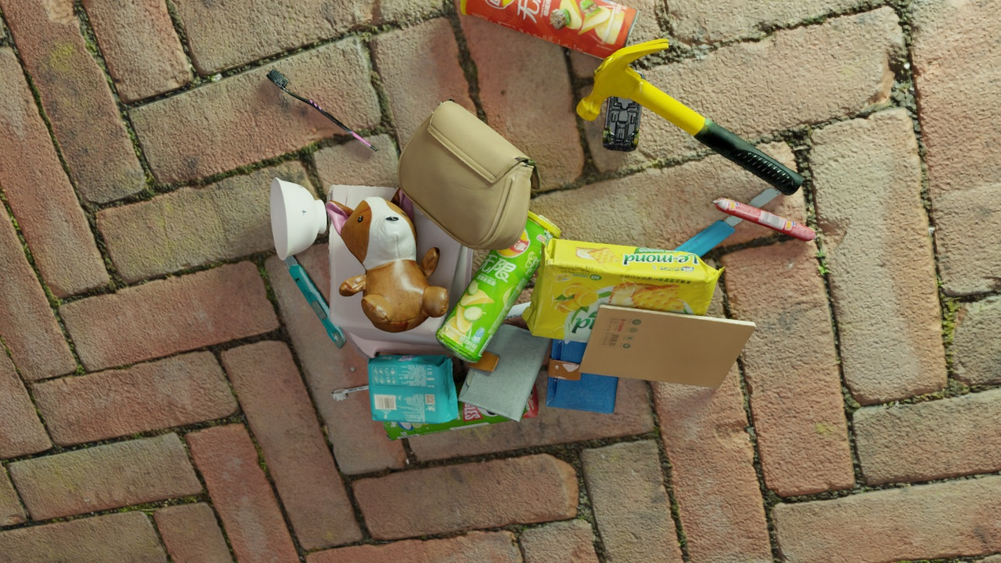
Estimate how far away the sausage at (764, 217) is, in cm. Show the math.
Edge pixels: (714, 201), (815, 236)
Real size: about 14.1 cm
Size in the image = sqrt((815 - 714)^2 + (236 - 201)^2) = 107 px
Focal length: about 720 px
Depth = focal length * real size / size in the image = 720 * 14.1 / 107 = 94.9 cm
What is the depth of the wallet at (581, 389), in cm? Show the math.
Edge pixels: (548, 378), (617, 386)
Real size: about 10.2 cm
Size in the image = sqrt((617 - 548)^2 + (386 - 378)^2) = 69 px
Depth = focal length * real size / size in the image = 720 * 10.2 / 69 = 106.4 cm
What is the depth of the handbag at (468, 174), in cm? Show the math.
Edge pixels: (410, 137), (525, 226)
Real size: about 19.1 cm
Size in the image = sqrt((525 - 410)^2 + (226 - 137)^2) = 145 px
Depth = focal length * real size / size in the image = 720 * 19.1 / 145 = 94.8 cm
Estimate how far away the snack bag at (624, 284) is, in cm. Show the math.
Edge pixels: (534, 287), (710, 305)
Real size: about 23.8 cm
Size in the image = sqrt((710 - 534)^2 + (305 - 287)^2) = 177 px
Depth = focal length * real size / size in the image = 720 * 23.8 / 177 = 96.8 cm
